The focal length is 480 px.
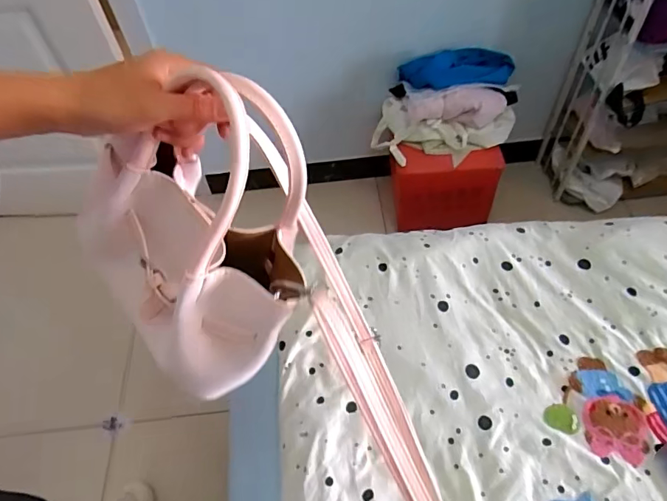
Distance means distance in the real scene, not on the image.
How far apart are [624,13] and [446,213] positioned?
648mm

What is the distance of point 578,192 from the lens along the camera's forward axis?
4.980 feet

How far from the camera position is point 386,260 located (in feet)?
2.81

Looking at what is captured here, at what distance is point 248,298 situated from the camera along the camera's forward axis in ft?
1.16

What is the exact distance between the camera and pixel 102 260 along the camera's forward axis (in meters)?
1.56

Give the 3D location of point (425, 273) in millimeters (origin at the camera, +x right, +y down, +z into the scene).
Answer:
(161, 41, 840)

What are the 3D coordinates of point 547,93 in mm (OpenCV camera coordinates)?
(657, -480, 1472)

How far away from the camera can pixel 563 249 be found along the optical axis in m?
0.87

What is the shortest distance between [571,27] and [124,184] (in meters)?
1.34

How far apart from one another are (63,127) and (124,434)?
1155 mm

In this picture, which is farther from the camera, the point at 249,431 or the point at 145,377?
the point at 145,377

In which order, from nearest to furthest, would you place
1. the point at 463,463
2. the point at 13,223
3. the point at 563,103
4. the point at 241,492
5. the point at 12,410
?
1. the point at 463,463
2. the point at 241,492
3. the point at 12,410
4. the point at 563,103
5. the point at 13,223

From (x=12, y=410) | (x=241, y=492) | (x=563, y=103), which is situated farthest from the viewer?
(x=563, y=103)

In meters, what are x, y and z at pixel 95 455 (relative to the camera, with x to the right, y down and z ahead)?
(-0.613, 0.528, 1.239)

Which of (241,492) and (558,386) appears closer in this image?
(558,386)

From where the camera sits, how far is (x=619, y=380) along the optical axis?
746 millimetres

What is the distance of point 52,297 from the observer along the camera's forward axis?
59.57 inches

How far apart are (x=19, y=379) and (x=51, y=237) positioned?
0.52 meters

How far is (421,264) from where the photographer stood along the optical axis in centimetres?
84.8

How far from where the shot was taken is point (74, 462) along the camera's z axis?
48.17 inches

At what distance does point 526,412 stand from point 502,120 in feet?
2.81

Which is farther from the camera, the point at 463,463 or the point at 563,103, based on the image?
the point at 563,103

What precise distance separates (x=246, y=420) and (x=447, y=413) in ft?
1.39
